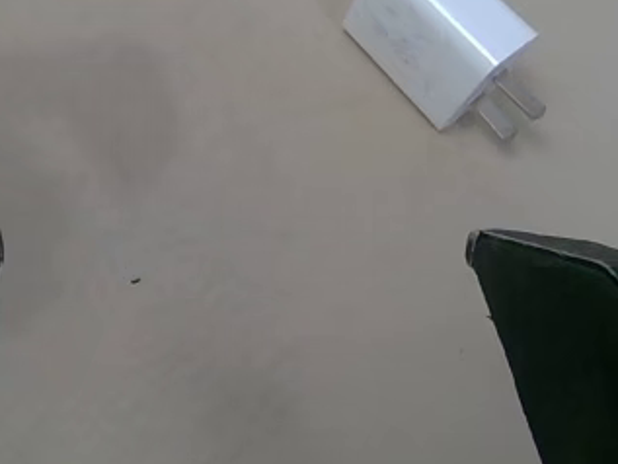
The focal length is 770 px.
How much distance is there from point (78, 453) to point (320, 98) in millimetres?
123

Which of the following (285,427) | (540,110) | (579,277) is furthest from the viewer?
(540,110)

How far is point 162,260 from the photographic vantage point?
20.1 centimetres

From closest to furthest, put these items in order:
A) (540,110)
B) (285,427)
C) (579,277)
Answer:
(579,277)
(285,427)
(540,110)

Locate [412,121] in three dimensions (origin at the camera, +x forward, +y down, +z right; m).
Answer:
(0.240, -0.034, 0.031)

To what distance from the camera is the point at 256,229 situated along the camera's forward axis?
0.696 ft

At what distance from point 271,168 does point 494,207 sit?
0.066 metres

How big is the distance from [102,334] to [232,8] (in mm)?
111

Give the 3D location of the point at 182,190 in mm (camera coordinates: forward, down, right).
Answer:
(210, -12, -35)

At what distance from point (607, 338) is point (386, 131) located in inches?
6.33

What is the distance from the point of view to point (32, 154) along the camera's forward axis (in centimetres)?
20.0

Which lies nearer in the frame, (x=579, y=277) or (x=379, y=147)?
(x=579, y=277)

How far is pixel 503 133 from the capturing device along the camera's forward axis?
24.5 cm

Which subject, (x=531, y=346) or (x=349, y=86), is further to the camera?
(x=349, y=86)

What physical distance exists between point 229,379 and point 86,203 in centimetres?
5.9

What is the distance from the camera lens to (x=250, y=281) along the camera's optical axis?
0.674 ft

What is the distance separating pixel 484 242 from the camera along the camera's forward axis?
10.6 centimetres

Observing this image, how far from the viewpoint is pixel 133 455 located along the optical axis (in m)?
0.179

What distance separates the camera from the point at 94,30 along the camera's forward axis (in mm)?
220

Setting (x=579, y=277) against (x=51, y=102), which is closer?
(x=579, y=277)

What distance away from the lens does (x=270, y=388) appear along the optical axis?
194 mm

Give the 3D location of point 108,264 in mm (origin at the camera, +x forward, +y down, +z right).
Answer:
(196, 9, -52)

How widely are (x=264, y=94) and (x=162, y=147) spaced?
36 millimetres
